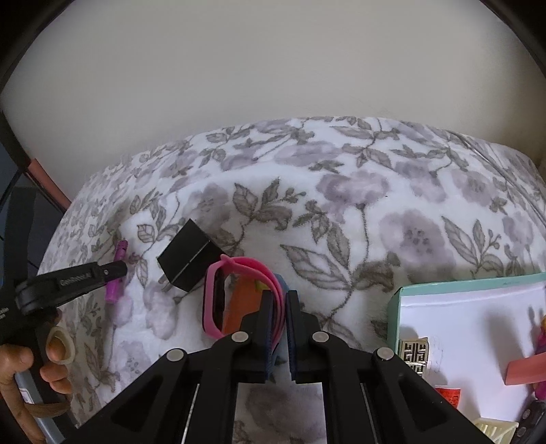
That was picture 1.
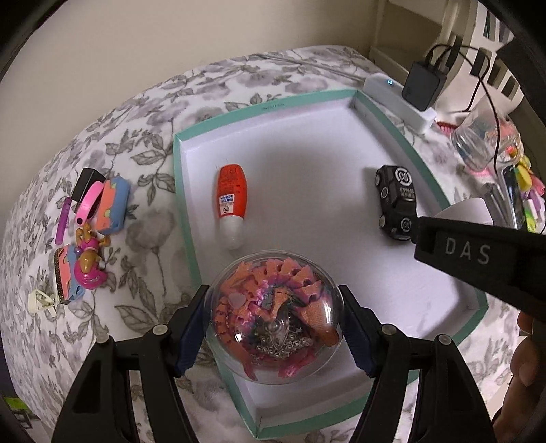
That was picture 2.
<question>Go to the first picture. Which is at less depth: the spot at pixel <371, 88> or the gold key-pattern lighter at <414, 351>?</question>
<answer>The gold key-pattern lighter at <414, 351>.</answer>
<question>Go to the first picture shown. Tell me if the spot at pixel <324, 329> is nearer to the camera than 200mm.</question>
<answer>Yes.</answer>
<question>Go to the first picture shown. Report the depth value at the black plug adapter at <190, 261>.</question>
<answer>About 158mm.</answer>
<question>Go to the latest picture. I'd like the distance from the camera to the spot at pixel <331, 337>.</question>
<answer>About 85mm.</answer>
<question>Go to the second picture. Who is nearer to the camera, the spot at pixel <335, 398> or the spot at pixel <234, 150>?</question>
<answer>The spot at pixel <335, 398>.</answer>
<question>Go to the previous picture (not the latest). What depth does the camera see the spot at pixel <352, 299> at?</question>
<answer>About 139mm.</answer>
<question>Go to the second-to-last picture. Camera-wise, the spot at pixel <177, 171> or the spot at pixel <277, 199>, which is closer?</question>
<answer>The spot at pixel <277, 199>.</answer>
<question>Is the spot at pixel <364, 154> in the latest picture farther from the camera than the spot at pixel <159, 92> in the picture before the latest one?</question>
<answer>No.</answer>
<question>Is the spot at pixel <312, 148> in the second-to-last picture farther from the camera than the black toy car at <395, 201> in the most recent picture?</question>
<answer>Yes.</answer>
